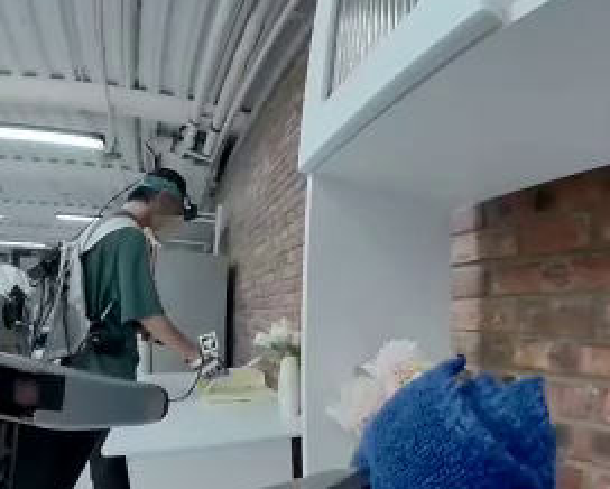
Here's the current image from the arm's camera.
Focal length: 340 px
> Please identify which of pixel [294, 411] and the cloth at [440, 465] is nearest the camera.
the cloth at [440, 465]
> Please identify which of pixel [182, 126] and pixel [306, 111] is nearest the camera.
pixel [306, 111]
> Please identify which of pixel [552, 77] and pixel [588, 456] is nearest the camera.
pixel [552, 77]
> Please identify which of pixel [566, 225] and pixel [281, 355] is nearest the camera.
pixel [566, 225]
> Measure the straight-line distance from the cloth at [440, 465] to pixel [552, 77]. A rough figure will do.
27 centimetres
